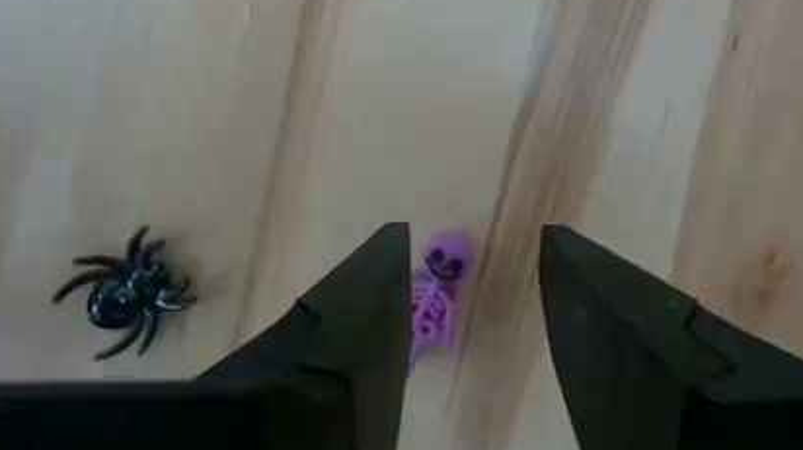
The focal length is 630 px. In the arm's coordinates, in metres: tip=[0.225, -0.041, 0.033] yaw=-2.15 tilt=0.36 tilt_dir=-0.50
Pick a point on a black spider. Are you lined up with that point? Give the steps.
Black spider: at (127, 287)
Spot straight below the gripper: (469, 223)
Error right in the image ~ -0.084 m
Error up in the image ~ -0.016 m
Image right, in the arm's axes = (cos(yaw), sin(yaw)) = (cos(-2.15), sin(-2.15)) = (-0.547, -0.837)
Image up, in the arm's axes = (-sin(yaw), cos(yaw)) = (0.837, -0.547)
Move = error right * image right + error up * image up = -0.084 * (-0.547, -0.837) + (-0.016) * (0.837, -0.547) = (0.033, 0.079) m
Target = tip + move = (0.225, -0.041) + (0.033, 0.079) = (0.258, 0.038) m
Distance to move = sqrt(0.033**2 + 0.079**2) = 0.086 m
Lined up (within 0.02 m)? 0.086 >= 0.02, so no
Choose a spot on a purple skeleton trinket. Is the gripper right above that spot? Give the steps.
Purple skeleton trinket: at (439, 297)
Spot straight below the gripper: (469, 223)
Error right in the image ~ -0.007 m
Error up in the image ~ -0.018 m
Image right, in the arm's axes = (cos(yaw), sin(yaw)) = (cos(-2.15), sin(-2.15)) = (-0.547, -0.837)
Image up, in the arm's axes = (-sin(yaw), cos(yaw)) = (0.837, -0.547)
Move = error right * image right + error up * image up = -0.007 * (-0.547, -0.837) + (-0.018) * (0.837, -0.547) = (-0.011, 0.016) m
Target = tip + move = (0.225, -0.041) + (-0.011, 0.016) = (0.214, -0.025) m
Distance to move = sqrt((-0.011)**2 + 0.016**2) = 0.019 m
Lined up (within 0.02 m)? 0.019 < 0.02, so yes
